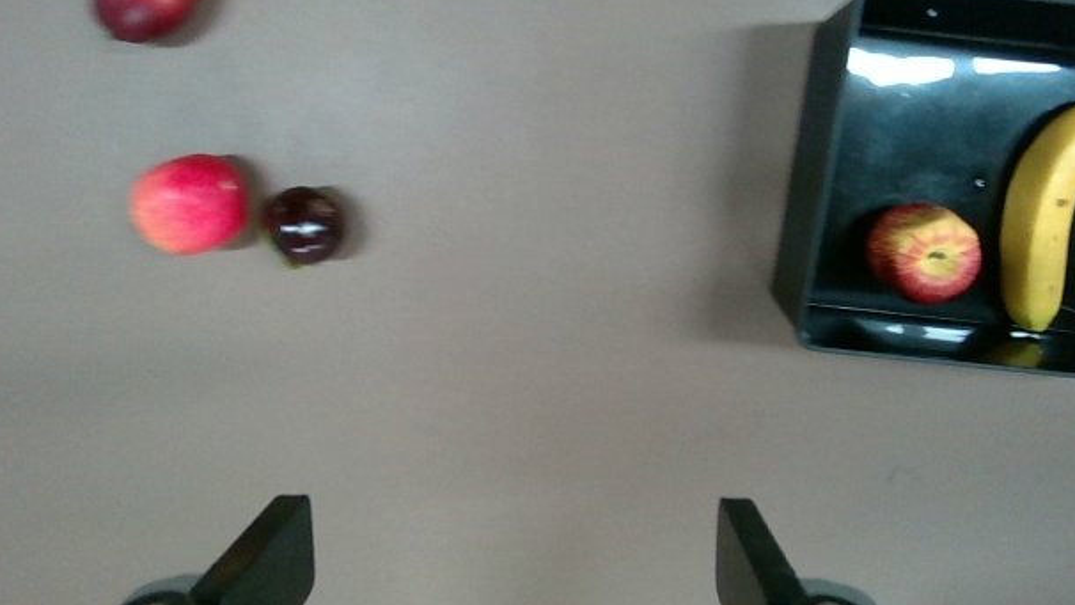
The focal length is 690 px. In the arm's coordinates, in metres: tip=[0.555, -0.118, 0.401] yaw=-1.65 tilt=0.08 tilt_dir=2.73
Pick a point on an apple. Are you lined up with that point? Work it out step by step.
Apple: at (925, 252)
Where the gripper would land: (558, 267)
Error right in the image ≈ 0.264 m
Error up in the image ≈ 0.017 m
Image right, in the arm's axes = (cos(yaw), sin(yaw)) = (cos(-1.65), sin(-1.65)) = (-0.079, -0.997)
Image up, in the arm's axes = (-sin(yaw), cos(yaw)) = (0.997, -0.079)
Move = error right × image right + error up × image up = 0.264 × (-0.079, -0.997) + 0.017 × (0.997, -0.079) = (-0.004, -0.265) m
Goal = tip + move = (0.555, -0.118) + (-0.004, -0.265) = (0.551, -0.383) m
Distance to move = √((-0.004)² + (-0.265)²) = 0.265 m
Lined up (within 0.02 m)? 0.265 ≥ 0.02, so no
